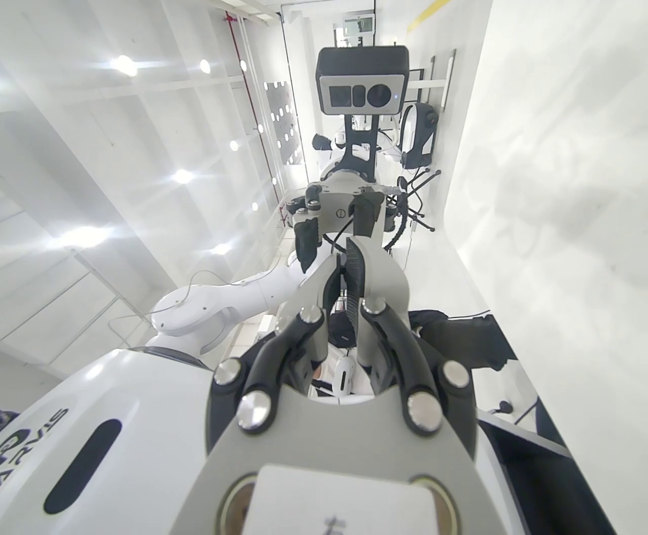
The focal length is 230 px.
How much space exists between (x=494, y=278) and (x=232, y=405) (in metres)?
0.346

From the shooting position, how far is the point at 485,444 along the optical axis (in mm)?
280

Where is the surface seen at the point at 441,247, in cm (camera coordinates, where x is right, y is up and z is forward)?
(107.9, 3.0, 247.1)

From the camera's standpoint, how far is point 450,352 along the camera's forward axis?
0.813 m

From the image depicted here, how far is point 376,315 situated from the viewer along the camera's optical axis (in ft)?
0.270

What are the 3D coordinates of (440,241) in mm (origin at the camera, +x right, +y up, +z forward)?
(1081, 98, 2502)

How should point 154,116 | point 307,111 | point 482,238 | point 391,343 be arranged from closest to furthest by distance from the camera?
point 391,343 < point 482,238 < point 154,116 < point 307,111

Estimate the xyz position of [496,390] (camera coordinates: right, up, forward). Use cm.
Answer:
(98.5, -90.2, 144.8)

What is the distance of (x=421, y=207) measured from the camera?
3.275 m

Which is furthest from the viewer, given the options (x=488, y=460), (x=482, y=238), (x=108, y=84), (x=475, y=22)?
(x=108, y=84)

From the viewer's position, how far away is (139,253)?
3763 mm

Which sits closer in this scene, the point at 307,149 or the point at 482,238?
the point at 482,238

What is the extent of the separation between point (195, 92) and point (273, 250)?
372.9 centimetres

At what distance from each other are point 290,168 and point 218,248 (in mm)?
2956

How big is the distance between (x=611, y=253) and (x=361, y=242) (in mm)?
197

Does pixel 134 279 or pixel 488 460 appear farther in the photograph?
pixel 134 279

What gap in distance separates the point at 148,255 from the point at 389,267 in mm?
4972

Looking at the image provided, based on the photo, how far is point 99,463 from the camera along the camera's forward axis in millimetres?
234

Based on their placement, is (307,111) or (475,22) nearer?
(475,22)

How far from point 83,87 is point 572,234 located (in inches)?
203.27

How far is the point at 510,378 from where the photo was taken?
1323 millimetres

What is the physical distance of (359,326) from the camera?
3.64 inches

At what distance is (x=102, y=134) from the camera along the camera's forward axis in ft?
10.555
